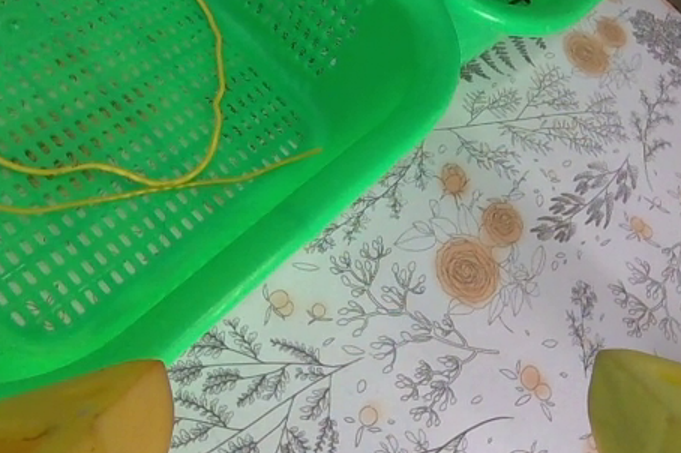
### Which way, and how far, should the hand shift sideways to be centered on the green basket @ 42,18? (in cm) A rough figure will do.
17 cm left, more or less.

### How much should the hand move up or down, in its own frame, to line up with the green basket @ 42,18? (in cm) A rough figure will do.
The green basket @ 42,18 is 1 cm up.

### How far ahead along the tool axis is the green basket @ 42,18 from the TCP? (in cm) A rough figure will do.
24 cm along the approach axis.

